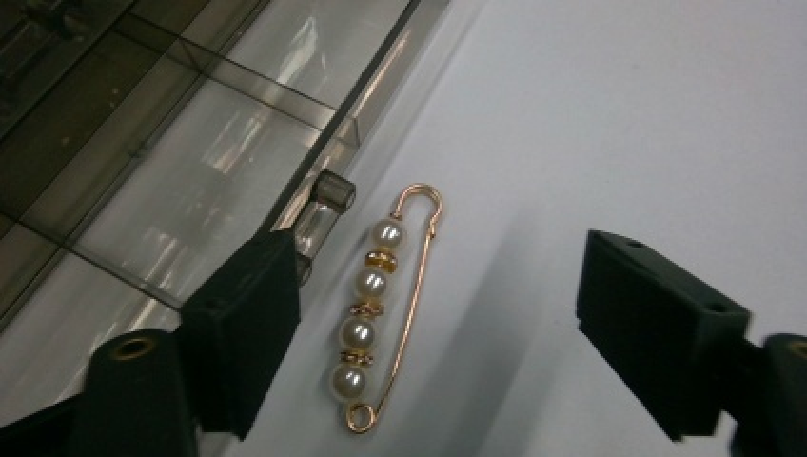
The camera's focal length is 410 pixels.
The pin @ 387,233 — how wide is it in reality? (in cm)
about 1.7 cm

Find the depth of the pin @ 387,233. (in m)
about 0.129 m

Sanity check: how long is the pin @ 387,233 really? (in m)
about 0.078 m

